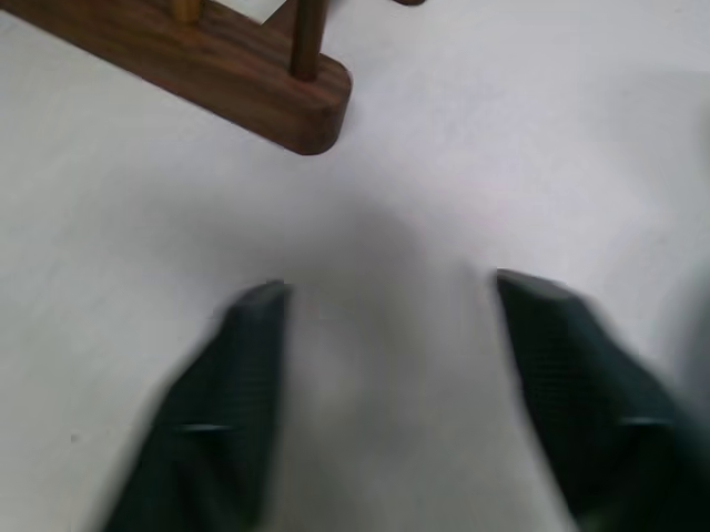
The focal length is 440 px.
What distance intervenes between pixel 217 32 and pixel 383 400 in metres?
0.113

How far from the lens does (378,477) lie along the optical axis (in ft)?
0.288

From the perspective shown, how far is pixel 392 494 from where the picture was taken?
8.6 cm

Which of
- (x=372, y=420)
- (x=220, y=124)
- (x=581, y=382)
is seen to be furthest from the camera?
(x=220, y=124)

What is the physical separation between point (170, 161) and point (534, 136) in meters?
0.121

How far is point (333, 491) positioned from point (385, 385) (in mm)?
25

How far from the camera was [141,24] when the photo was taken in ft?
0.403

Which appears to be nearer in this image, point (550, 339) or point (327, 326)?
point (550, 339)

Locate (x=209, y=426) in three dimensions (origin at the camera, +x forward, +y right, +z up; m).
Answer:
(0.061, -0.020, -0.022)

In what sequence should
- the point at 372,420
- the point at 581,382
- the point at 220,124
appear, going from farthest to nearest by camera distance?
the point at 220,124
the point at 372,420
the point at 581,382

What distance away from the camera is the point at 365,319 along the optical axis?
0.354 ft

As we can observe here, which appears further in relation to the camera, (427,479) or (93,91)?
(93,91)

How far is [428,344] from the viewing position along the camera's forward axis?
0.106 m

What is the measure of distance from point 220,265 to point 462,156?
85 mm

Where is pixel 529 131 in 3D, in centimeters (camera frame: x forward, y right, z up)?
(15.6, 6.4, 4.8)

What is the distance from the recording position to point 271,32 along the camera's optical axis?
13.0cm

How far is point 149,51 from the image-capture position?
12.9cm

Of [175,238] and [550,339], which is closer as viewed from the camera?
[550,339]

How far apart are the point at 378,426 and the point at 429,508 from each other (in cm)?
1.8

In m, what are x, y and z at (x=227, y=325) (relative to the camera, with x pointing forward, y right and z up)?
(0.080, -0.022, -0.011)

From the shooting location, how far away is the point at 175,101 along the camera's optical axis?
13.3 cm

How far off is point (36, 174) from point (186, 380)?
83 mm

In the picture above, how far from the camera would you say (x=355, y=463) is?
88mm
